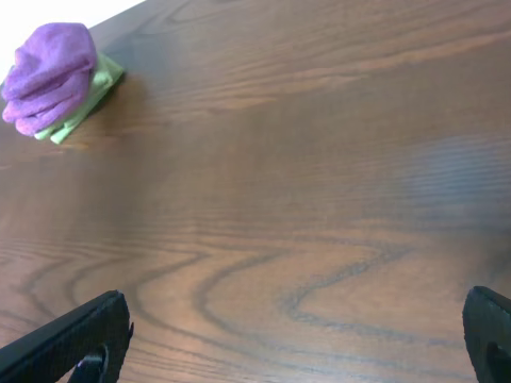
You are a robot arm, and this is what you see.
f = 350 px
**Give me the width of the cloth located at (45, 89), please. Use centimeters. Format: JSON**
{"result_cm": 12.0}

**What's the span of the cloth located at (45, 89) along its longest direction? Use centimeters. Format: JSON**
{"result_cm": 18.9}

